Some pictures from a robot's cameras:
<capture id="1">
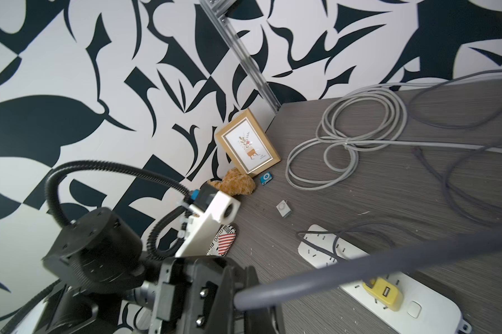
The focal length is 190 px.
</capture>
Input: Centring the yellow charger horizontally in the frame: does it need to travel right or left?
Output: Left
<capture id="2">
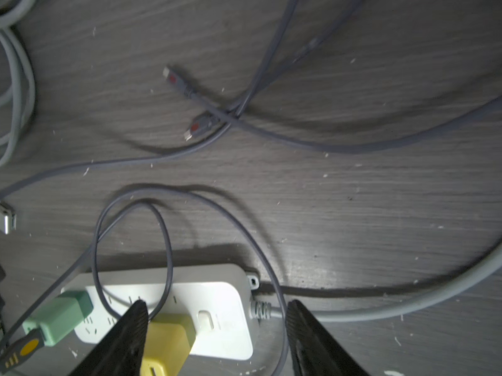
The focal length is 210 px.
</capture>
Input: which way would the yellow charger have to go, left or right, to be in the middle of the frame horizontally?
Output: Right
